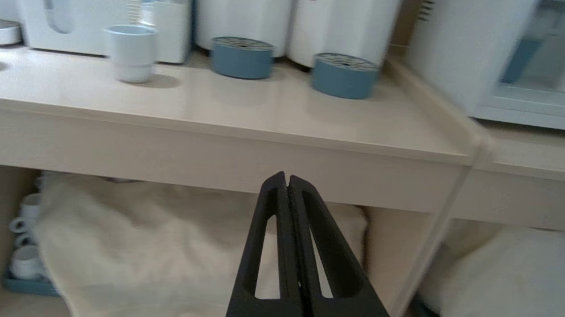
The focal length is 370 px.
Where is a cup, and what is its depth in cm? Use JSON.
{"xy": [131, 39], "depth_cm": 54.5}
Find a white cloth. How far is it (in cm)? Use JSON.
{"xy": [142, 239], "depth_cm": 77.0}
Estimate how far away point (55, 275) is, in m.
0.76
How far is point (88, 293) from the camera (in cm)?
77.5
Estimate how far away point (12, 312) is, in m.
0.79
